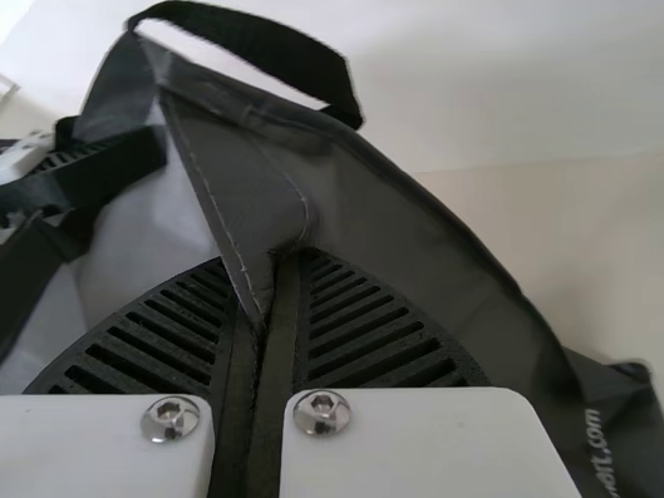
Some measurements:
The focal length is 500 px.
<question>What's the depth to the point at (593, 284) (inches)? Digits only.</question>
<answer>16.0</answer>
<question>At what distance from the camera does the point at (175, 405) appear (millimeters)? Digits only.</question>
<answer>67</answer>
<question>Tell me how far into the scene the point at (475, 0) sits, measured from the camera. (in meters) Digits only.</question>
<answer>0.334</answer>
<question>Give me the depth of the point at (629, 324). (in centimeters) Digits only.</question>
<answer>37.8</answer>
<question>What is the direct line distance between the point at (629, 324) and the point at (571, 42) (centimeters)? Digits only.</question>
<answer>21.1</answer>
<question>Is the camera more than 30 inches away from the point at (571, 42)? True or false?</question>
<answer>False.</answer>
